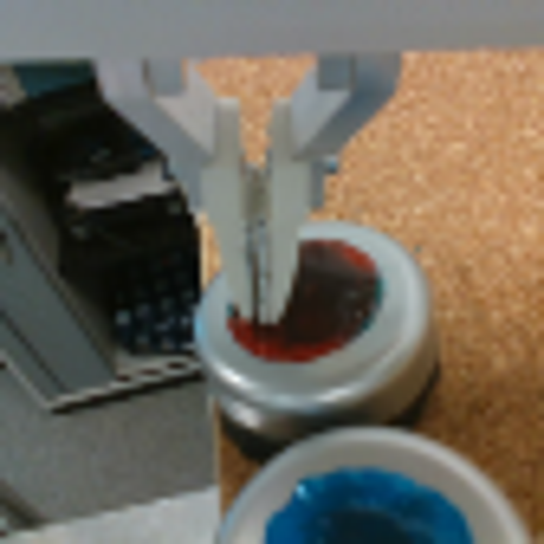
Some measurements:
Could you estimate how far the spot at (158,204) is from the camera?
4.9 ft from the camera.

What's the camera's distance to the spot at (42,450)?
I'd say 5.7 ft.

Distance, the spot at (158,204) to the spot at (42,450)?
Somewhere around 2.4 ft.

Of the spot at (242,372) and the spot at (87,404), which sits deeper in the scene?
It would be the spot at (87,404).

